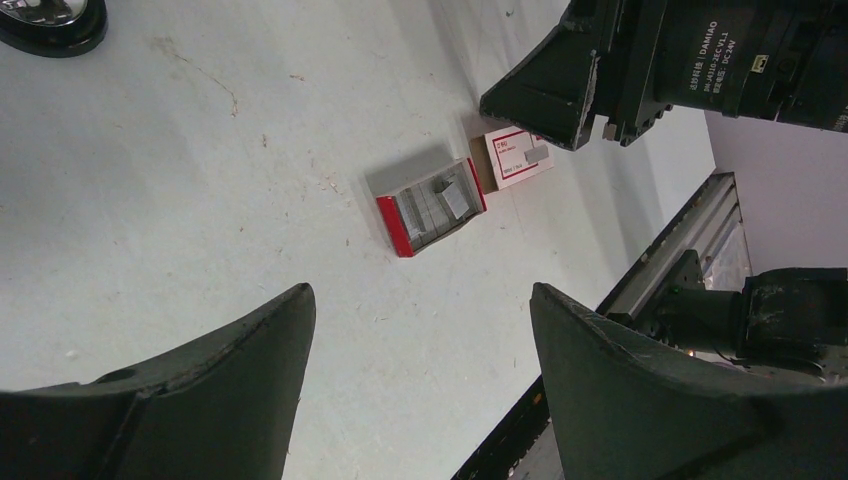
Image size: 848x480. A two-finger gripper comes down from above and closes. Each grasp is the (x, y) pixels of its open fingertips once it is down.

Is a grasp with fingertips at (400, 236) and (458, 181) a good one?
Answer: No

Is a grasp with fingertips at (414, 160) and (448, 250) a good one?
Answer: Yes

